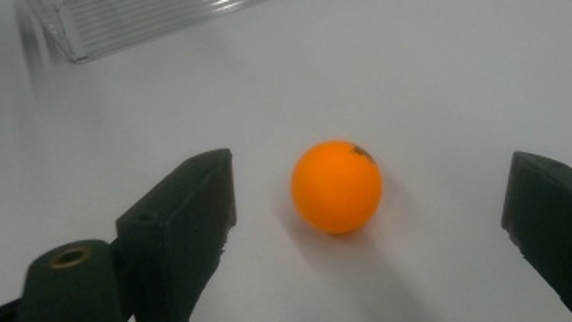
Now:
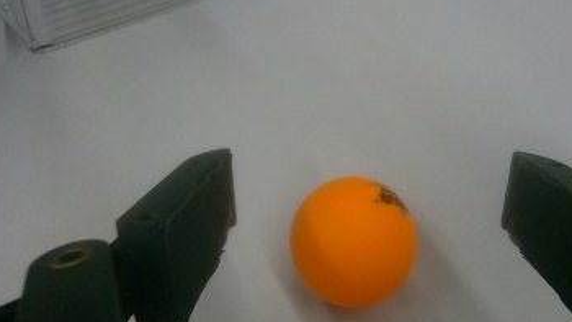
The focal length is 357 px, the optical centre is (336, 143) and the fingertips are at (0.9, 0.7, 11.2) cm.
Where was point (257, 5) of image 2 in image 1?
[260, 22]
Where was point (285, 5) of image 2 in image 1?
[283, 22]
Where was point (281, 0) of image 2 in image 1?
[280, 18]
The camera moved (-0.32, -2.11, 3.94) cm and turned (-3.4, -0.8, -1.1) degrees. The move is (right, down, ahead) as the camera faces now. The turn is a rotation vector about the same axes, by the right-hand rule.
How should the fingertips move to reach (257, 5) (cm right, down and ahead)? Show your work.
In image 1: (260, 22)
Lens distortion: small
Corrected for the turn = (260, 22) rotated by (3.4, 0.8, 1.1) degrees = (266, -3)
Shift in x = 266 - 257 = 9 px, too small to triangulate
Depth by eye ≈ 22.8 cm
Right of the camera = (x - centre x) · depth / focal length = (257 - 336) · 22.8 / 357 = -5.0 cm
Down from the camera = (y - centre y) · depth / focal length = (5 - 143) · 22.8 / 357 = -8.8 cm
From the fingertips = (right, down, depth) - fingertips = (-5.0, -8.8, 22.8) - (0.9, 0.7, 11.2) = (-5.9, -9.5, 11.6) cm
If I closed now, would that point be between the fingertips? no
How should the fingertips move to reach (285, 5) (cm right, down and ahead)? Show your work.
In image 1: (283, 22)
Lens distortion: small
Corrected for the turn = (283, 22) rotated by (3.4, 0.8, 1.1) degrees = (290, -3)
Shift in y = -3 - 5 = -8 px, too small to triangulate
Depth by eye ≈ 22.8 cm
Right of the camera = (x - centre x) · depth / focal length = (285 - 336) · 22.8 / 357 = -3.3 cm
Down from the camera = (y - centre y) · depth / focal length = (5 - 143) · 22.8 / 357 = -8.8 cm
From the fingertips = (right, down, depth) - fingertips = (-3.3, -8.8, 22.8) - (0.9, 0.7, 11.2) = (-4.2, -9.5, 11.6) cm
If I closed now, would that point be between the fingertips? no
